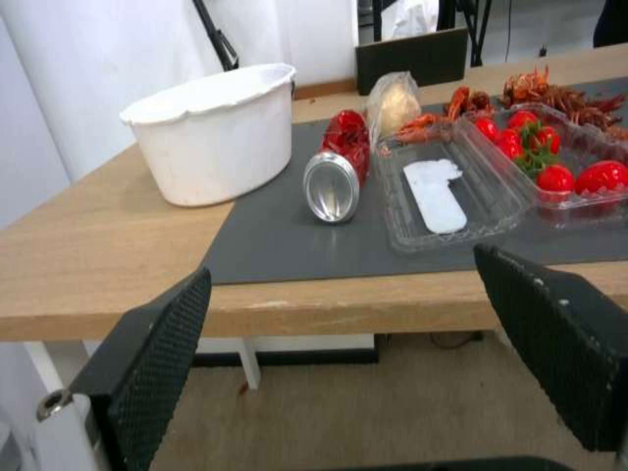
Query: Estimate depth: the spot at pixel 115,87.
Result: 91 centimeters.
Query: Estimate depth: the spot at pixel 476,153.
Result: 34 centimeters.
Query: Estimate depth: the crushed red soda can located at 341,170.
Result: 29 centimeters.
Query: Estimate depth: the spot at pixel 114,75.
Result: 90 centimeters.
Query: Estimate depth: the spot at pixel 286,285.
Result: 27 centimeters.
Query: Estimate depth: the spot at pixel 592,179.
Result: 26 centimeters.
